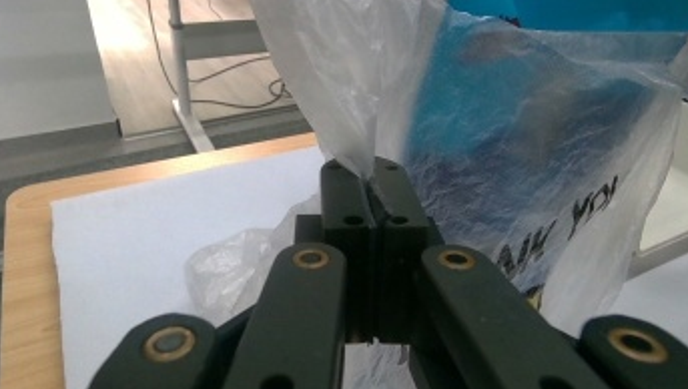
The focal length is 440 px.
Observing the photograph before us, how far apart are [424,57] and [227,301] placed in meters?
0.261

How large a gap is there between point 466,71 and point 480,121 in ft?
0.067

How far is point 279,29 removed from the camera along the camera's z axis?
0.115 meters

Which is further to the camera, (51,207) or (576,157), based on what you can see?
(51,207)

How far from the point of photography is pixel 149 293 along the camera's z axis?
0.332 m

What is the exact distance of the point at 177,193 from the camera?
1.421 ft

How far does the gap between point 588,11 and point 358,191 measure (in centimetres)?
13.2

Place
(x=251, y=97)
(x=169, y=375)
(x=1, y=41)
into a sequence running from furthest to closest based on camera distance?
1. (x=251, y=97)
2. (x=1, y=41)
3. (x=169, y=375)

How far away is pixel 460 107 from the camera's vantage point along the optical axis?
132 millimetres

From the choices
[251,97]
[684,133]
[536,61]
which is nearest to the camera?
[536,61]

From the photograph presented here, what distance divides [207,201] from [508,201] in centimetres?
32.7

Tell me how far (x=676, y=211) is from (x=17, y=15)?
1677 mm

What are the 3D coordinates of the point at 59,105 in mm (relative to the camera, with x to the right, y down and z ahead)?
(-998, -312, 1486)

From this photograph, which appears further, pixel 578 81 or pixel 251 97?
pixel 251 97

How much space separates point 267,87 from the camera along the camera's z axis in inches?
86.29

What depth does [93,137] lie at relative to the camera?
1.620 m

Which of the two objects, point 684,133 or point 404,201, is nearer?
point 404,201

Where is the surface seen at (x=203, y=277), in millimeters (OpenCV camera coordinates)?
(-111, 66, 339)

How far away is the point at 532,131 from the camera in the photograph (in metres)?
0.147

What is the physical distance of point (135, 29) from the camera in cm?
251.2

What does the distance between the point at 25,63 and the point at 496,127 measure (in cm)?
167.9

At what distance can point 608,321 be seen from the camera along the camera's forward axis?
0.063 metres

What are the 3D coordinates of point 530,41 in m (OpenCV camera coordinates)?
(0.052, -0.043, 0.123)
